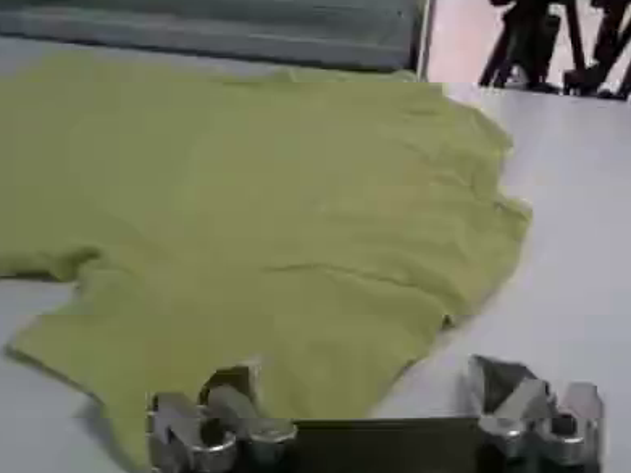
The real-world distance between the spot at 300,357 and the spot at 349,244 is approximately 9.9 cm.
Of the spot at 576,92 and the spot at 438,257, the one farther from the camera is the spot at 576,92.
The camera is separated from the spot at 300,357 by 23.5 cm.
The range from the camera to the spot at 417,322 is 25.5 cm.
